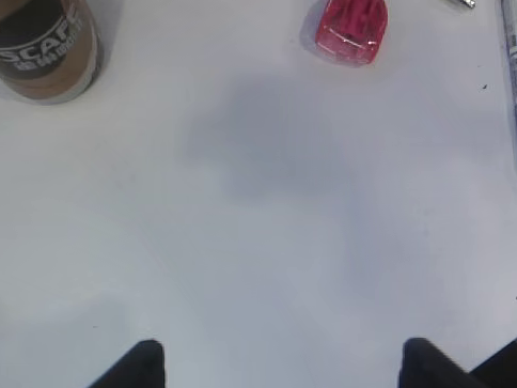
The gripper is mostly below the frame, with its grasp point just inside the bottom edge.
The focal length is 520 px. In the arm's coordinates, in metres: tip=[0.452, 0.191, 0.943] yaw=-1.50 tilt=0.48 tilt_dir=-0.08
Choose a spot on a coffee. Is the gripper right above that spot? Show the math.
Coffee: pixel (41, 44)
Spot straight below the gripper: (252, 328)
Gap right in the picture ≈ -0.098 m
Gap up in the picture ≈ 0.126 m
Picture right, in the arm's axes = (cos(yaw), sin(yaw)) = (cos(-1.50), sin(-1.50)) = (0.071, -0.997)
Picture up, in the arm's axes = (-sin(yaw), cos(yaw)) = (0.997, 0.071)
Move = gap right × picture right + gap up × picture up = -0.098 × (0.071, -0.997) + 0.126 × (0.997, 0.071) = (0.119, 0.107) m
Target = tip + move = (0.452, 0.191) + (0.119, 0.107) = (0.571, 0.298) m
Length of the move = √(0.119² + 0.107²) = 0.160 m
Lined up (within 0.02 m)? 0.160 ≥ 0.02, so no
